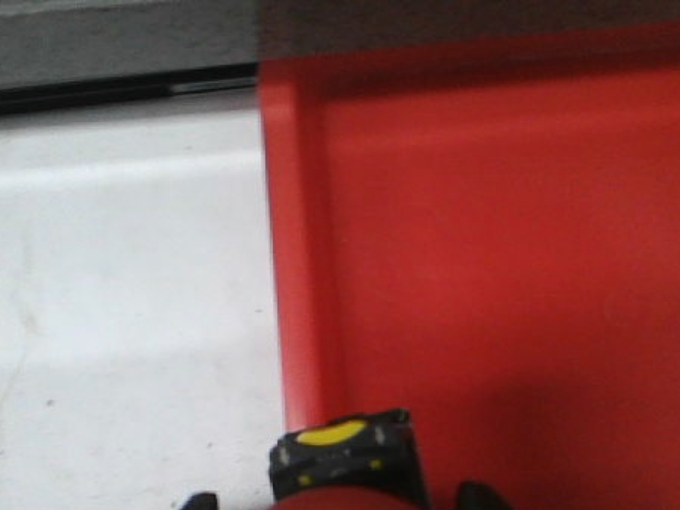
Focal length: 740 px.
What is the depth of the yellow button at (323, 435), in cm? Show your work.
Actual size ≈ 1.0 cm
Edge pixels: (300, 441), (365, 426)
Apparent size = √((365 − 300)² + (441 − 426)²) = 67 px
Depth = focal length × actual size ÷ apparent size = 740 × 1.0 ÷ 67 = 11.0 cm
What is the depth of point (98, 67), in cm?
25.6
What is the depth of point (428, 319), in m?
0.296
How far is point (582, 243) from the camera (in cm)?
29.8
